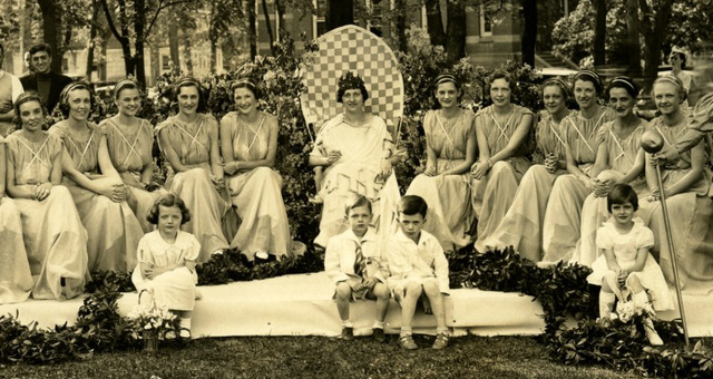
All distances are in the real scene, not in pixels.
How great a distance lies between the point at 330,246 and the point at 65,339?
5.98 feet

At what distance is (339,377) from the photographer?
24.6 ft

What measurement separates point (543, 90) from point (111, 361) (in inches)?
166

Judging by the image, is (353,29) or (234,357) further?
(353,29)

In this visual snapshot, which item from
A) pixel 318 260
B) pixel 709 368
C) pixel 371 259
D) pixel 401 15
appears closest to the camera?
pixel 709 368

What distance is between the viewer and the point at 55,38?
18.4m

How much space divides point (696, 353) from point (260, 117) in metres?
4.29

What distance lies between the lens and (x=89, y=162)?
31.4 feet

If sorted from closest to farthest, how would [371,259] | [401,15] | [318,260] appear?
1. [371,259]
2. [318,260]
3. [401,15]

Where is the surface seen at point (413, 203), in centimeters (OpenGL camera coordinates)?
(37, -9, -827)

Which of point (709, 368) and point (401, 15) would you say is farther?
point (401, 15)

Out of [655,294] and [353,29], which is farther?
[353,29]

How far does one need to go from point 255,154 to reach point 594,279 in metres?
3.12

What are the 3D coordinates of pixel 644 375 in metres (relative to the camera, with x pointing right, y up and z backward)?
(1.68, -1.08, -7.41)

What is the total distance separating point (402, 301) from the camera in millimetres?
8125

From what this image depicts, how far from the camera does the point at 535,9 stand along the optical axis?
18.8 m

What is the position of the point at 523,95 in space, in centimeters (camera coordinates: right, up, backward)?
(141, 80, -1077)

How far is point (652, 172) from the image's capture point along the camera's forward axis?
879cm

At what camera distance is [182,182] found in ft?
31.8

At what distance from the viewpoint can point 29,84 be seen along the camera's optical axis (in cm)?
1166

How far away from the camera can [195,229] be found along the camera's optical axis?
9.66 m

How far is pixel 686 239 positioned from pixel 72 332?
4.12 meters

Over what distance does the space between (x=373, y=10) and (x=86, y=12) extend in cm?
619
